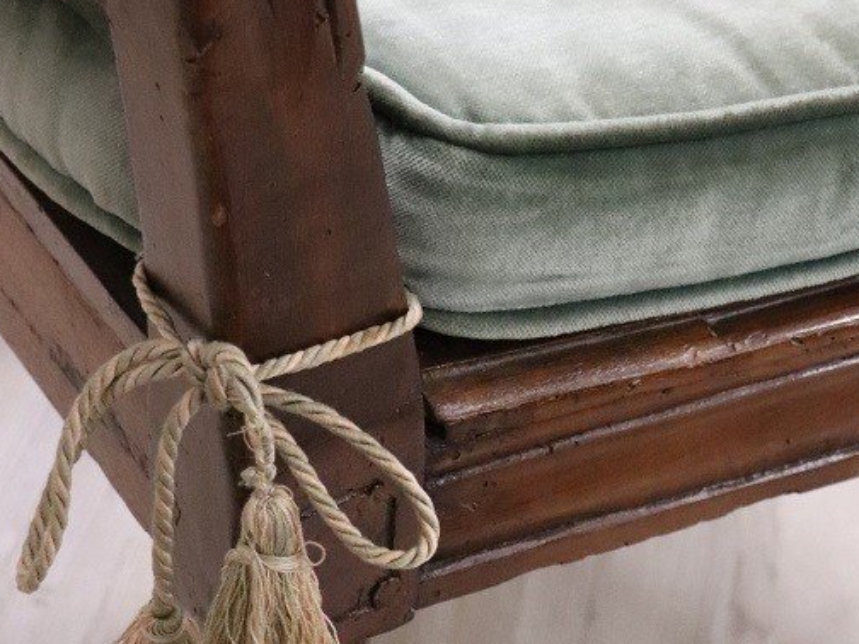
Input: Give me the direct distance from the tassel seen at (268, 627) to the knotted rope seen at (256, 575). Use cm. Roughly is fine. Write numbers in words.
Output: two centimetres
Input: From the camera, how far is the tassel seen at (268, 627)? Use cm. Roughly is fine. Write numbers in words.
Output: one hundred eight centimetres
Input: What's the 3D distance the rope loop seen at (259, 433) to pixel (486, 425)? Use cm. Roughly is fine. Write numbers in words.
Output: twelve centimetres
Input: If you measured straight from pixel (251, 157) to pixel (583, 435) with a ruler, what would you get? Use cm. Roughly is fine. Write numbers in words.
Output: twenty-one centimetres
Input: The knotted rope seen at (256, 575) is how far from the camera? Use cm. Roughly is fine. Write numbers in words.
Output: one hundred seven centimetres
